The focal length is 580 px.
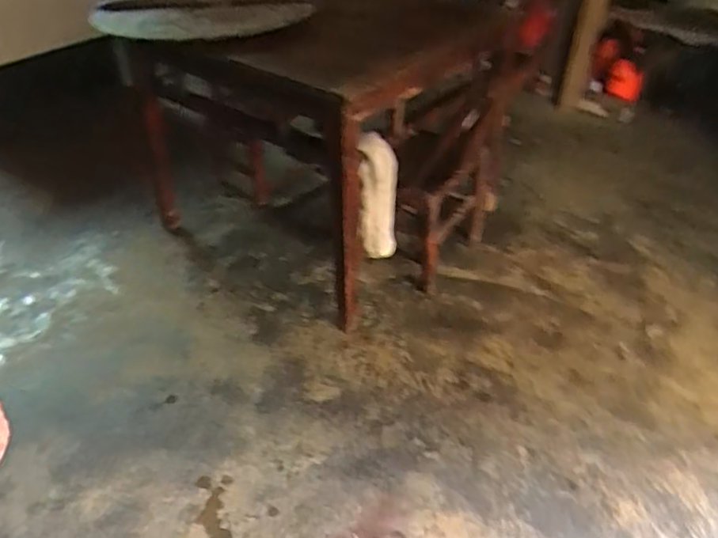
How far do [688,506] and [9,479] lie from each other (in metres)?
1.380

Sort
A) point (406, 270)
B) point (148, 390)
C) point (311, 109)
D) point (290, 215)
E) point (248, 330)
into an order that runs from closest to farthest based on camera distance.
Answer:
point (311, 109) < point (148, 390) < point (248, 330) < point (406, 270) < point (290, 215)

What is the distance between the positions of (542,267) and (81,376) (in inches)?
49.90

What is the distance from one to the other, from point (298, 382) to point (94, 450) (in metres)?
0.469

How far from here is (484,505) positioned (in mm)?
1169

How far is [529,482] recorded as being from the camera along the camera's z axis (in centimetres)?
121.3

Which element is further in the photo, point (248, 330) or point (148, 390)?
point (248, 330)

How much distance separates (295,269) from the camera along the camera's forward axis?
171.2cm

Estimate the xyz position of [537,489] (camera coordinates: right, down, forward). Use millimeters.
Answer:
(370, 458, 1199)

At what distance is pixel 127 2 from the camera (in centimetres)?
122.7

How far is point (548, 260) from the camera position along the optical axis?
170.2cm

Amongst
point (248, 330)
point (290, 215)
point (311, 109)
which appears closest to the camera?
point (311, 109)

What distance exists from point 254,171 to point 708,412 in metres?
1.495

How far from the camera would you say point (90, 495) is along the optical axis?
117.8 centimetres

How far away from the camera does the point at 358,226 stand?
1.349m

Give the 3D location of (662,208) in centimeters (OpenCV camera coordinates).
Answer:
(104.1, -20.8, 198.3)

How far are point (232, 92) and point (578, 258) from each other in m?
1.090

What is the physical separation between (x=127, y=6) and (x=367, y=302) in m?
0.921

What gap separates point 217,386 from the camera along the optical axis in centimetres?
137.5

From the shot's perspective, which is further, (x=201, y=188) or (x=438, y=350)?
(x=201, y=188)

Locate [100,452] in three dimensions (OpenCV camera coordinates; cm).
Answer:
(-56.6, 40.2, 126.3)

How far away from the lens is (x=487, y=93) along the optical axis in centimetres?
144.5

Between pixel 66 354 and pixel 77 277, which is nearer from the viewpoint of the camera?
pixel 66 354
